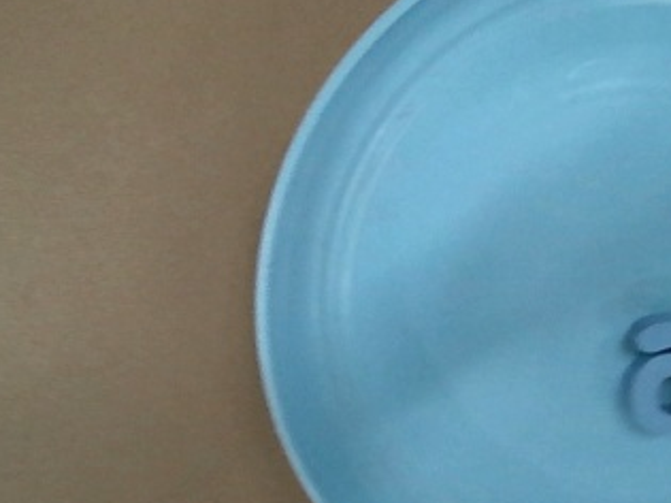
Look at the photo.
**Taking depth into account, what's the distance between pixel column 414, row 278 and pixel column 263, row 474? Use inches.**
3.0 in.

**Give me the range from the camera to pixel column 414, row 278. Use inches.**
8.8 in.

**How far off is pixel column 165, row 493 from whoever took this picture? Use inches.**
9.7 in.

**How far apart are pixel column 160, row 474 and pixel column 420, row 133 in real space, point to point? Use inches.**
4.9 in.

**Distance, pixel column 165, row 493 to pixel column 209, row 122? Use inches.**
4.3 in.

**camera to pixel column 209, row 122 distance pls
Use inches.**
8.9 in.

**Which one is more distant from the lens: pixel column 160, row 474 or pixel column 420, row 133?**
Pixel column 160, row 474.

